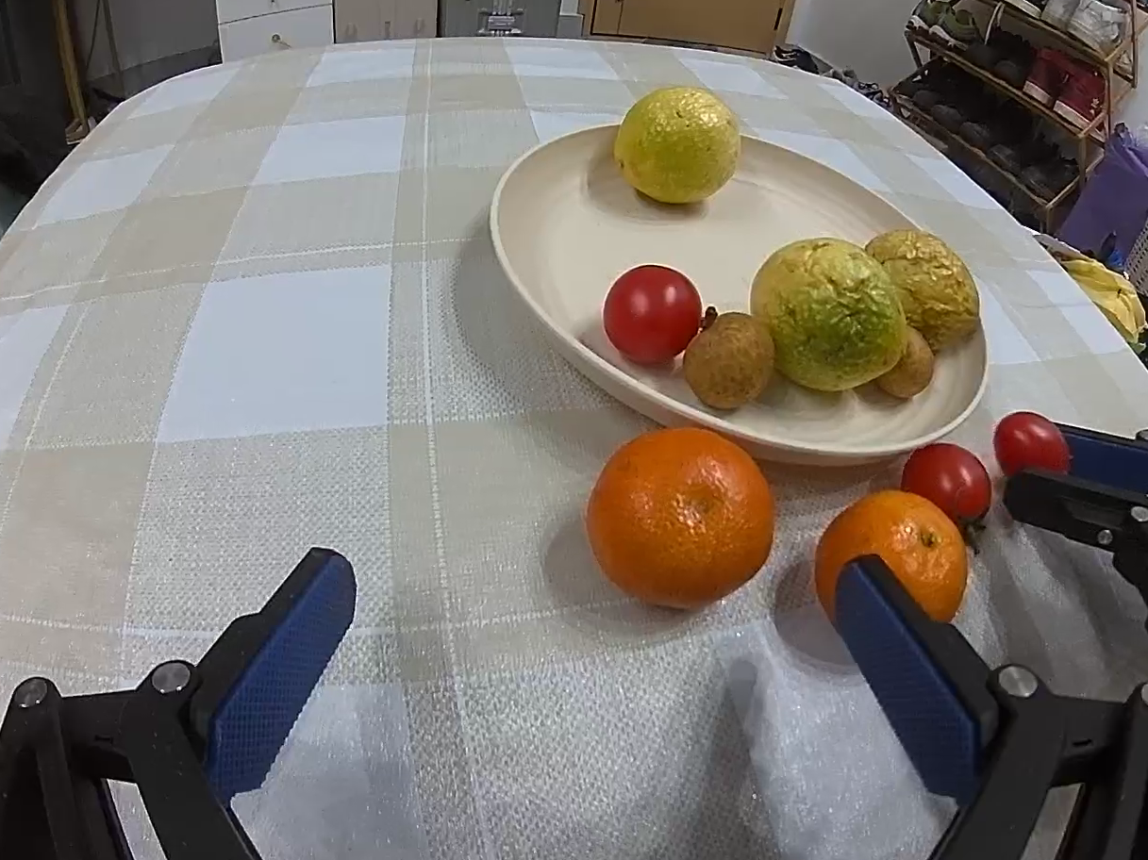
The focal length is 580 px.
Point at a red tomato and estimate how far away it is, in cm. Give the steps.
Position in the image: (653, 307)
Edges: (617, 348), (687, 278)
Apparent size = √((687 − 617)² + (348 − 278)²) = 99 px
Real size ≈ 3.2 cm
Depth = focal length × real size ÷ apparent size = 580 × 3.2 ÷ 99 = 18.7 cm
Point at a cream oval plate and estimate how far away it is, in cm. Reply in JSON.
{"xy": [569, 223], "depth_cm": 25.1}
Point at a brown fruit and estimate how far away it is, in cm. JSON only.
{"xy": [909, 376], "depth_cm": 19.8}
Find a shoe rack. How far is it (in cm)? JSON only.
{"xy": [1045, 210], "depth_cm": 120.9}
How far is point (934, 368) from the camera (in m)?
0.200
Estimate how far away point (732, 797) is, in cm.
11.3
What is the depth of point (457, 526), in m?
0.156
